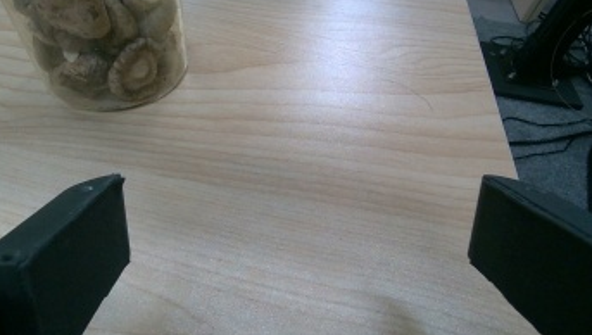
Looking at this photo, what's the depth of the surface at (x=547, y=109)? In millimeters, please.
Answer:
1288 millimeters
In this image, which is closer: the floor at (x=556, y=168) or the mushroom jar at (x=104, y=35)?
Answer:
The mushroom jar
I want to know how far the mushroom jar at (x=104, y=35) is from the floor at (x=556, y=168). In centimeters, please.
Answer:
128.8 centimeters
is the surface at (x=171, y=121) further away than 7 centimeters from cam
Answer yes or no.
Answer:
Yes
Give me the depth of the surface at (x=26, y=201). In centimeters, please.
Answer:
12.2 centimeters
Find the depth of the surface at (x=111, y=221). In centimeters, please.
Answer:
7.8 centimeters
